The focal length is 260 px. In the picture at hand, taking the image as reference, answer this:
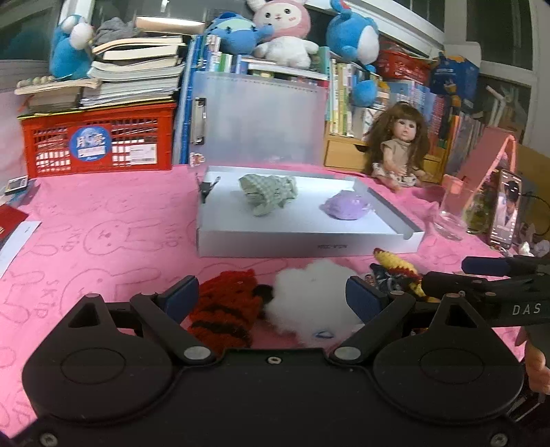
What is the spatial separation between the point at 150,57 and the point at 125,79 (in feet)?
0.217

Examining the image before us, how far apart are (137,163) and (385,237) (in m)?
0.490

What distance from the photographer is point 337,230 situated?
14.18 inches

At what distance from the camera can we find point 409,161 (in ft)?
2.058

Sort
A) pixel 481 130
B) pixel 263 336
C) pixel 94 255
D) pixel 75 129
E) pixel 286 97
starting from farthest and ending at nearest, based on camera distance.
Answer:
pixel 481 130, pixel 286 97, pixel 75 129, pixel 94 255, pixel 263 336

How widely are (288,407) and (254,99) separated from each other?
0.575 metres

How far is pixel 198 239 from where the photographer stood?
0.842 feet

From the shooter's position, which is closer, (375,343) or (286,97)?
(375,343)

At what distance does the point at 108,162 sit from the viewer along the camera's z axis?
46.3 cm

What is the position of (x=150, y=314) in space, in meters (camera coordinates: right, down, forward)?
(-0.042, 0.033, 0.076)

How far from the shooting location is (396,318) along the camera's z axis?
7.4cm

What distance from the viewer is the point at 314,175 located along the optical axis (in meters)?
0.496

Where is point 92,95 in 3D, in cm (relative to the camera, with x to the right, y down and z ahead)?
(-36.9, -24.7, 38.2)

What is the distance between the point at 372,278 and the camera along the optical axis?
226 millimetres

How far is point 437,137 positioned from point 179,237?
0.916m

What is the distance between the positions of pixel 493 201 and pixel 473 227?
80 millimetres

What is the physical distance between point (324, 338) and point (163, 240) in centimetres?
21.3

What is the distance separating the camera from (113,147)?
454 mm

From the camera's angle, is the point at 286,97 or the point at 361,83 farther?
the point at 361,83

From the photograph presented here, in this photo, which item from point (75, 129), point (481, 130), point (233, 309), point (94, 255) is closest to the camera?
point (233, 309)

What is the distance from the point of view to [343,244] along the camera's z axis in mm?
294

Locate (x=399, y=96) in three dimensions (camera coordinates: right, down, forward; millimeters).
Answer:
(384, -366, 654)

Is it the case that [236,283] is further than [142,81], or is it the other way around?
[142,81]
